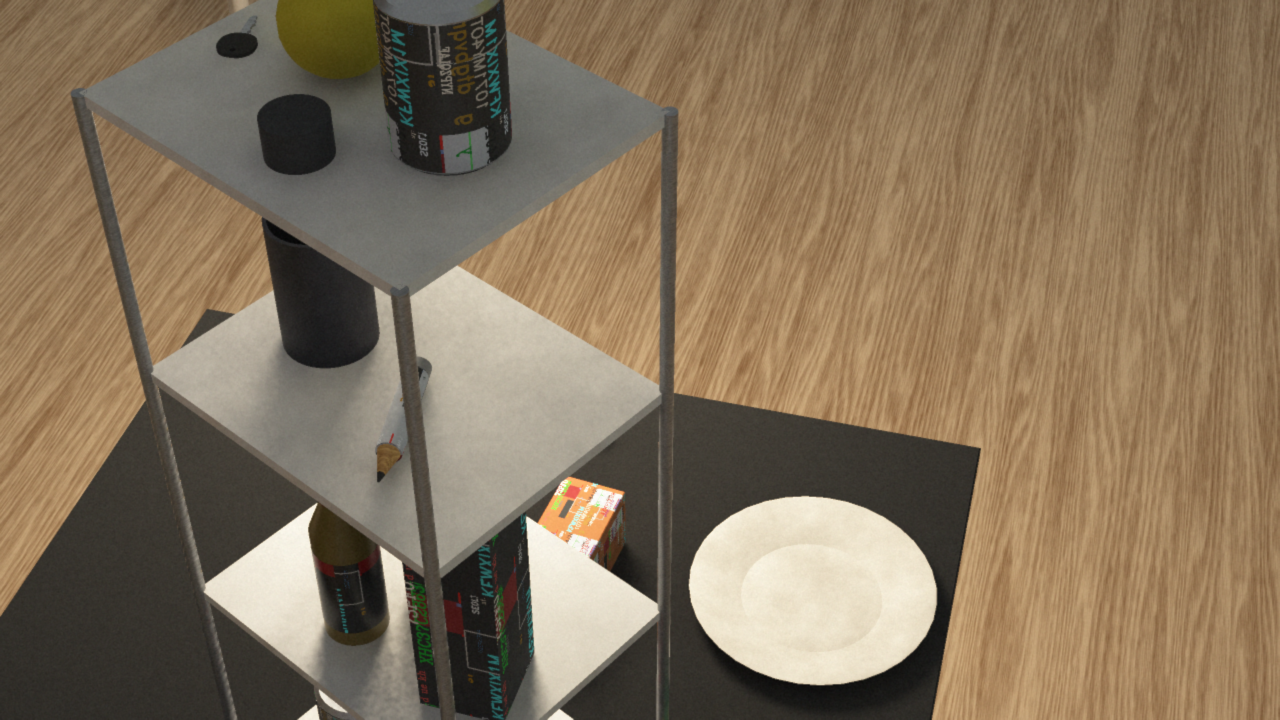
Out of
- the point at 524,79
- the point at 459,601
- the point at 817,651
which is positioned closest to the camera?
the point at 524,79

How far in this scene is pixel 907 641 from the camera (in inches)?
67.95

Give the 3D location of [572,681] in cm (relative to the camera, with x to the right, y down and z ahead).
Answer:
(-5.1, 24.3, 140.7)

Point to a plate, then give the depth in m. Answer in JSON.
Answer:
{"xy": [813, 590], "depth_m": 1.789}

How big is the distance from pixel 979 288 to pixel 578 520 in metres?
1.666

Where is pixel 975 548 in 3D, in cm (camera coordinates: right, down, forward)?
(50.8, 28.6, 281.5)

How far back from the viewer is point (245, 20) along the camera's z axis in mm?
1223

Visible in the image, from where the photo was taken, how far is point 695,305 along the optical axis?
10.615 ft

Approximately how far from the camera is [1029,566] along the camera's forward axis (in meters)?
2.788

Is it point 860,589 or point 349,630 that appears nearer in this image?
point 349,630

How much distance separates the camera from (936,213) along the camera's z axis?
134.99 inches

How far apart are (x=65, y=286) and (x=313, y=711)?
5.932 ft

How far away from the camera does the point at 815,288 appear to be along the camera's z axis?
3.269 meters

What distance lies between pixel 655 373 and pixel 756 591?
133.6 centimetres

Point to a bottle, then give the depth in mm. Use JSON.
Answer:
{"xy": [348, 579], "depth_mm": 1381}

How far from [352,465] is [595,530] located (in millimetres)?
536

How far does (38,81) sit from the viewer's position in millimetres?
3753

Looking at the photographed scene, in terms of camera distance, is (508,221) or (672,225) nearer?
(508,221)

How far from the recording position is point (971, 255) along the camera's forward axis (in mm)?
3337
